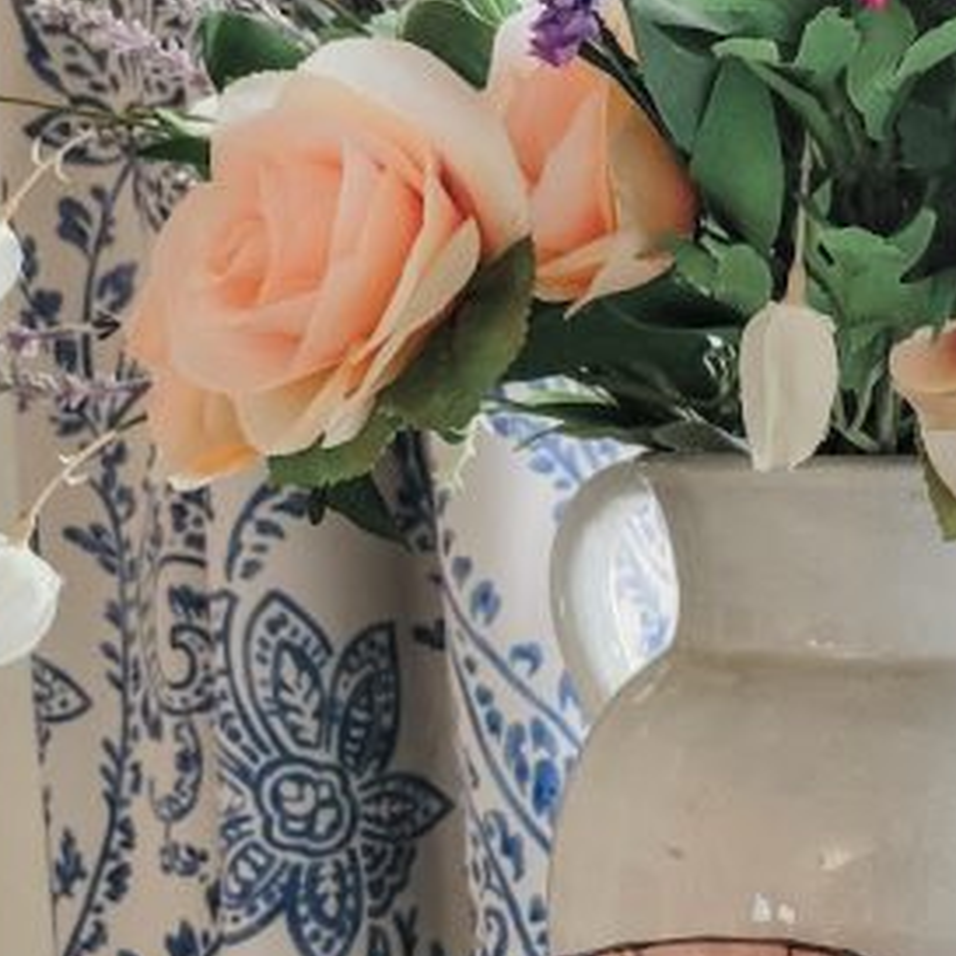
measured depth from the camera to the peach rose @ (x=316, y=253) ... 67 centimeters
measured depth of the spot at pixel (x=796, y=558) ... 78 centimeters
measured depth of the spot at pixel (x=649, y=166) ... 71 centimeters
